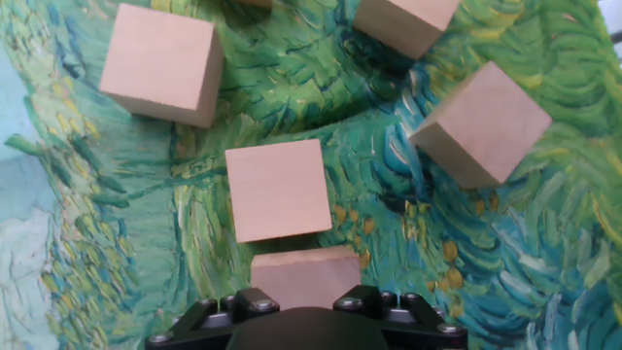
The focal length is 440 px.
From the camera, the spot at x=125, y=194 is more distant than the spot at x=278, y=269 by 77 mm.
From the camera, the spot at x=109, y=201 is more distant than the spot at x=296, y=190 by 42 mm.
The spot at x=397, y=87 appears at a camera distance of 343 mm.
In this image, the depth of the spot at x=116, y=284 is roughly 311 mm.
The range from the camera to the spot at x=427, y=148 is 333 mm.
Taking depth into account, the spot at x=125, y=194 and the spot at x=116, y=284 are 63 mm apart.
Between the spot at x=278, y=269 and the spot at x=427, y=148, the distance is 157 mm.
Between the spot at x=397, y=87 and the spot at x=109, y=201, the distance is 232 mm.
